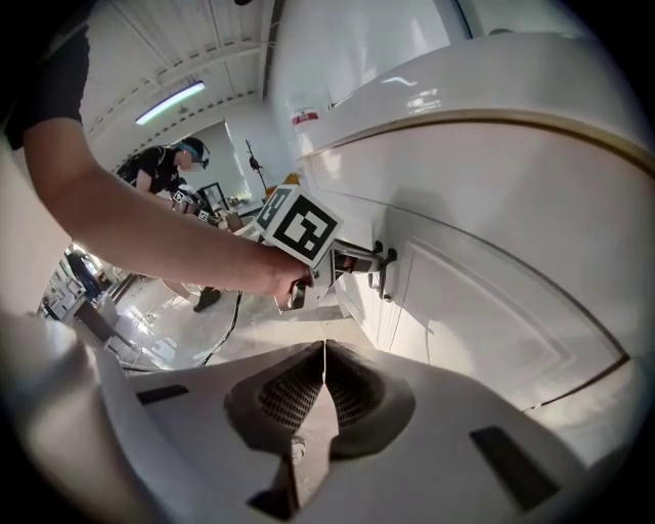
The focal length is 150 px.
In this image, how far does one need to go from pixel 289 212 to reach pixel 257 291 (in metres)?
0.102

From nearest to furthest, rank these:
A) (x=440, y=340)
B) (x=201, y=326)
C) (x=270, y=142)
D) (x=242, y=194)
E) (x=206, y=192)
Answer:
(x=440, y=340) → (x=201, y=326) → (x=206, y=192) → (x=270, y=142) → (x=242, y=194)

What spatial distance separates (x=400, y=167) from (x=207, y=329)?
1.352m

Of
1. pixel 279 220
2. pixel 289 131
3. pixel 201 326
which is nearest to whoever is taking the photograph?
pixel 279 220

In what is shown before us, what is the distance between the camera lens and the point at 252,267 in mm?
163

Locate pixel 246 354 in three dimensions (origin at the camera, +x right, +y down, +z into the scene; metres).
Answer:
(-0.450, 0.505, 0.738)

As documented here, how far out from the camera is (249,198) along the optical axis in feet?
10.849

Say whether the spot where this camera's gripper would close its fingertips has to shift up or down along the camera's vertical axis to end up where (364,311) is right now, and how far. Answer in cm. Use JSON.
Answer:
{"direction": "down", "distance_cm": 10.0}

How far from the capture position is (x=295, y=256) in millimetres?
171

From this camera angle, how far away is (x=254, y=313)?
96.7 cm

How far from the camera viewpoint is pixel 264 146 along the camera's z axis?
2744 mm

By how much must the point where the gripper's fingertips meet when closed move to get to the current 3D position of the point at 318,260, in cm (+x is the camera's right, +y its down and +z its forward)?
(-0.2, -5.8, 7.6)

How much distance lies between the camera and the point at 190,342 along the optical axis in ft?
2.730

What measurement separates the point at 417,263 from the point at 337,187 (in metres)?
0.227

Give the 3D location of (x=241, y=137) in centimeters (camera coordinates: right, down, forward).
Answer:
(-186.5, -277.1, 255.6)

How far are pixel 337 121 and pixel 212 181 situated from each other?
4149mm

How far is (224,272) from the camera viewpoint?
0.149 metres

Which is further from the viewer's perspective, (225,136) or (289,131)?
(225,136)

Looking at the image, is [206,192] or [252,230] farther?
[206,192]

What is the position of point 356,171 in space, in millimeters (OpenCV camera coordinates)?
(49, -151, 226)

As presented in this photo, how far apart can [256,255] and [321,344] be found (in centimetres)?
12.0

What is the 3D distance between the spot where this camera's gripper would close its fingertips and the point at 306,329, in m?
0.770

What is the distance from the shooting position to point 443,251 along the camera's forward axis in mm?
143

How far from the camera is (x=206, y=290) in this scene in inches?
45.23

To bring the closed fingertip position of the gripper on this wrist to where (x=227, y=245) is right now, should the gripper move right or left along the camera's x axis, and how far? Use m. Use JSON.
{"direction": "left", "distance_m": 0.099}

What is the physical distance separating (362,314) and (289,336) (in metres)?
0.482

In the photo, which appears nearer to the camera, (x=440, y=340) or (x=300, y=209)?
(x=300, y=209)
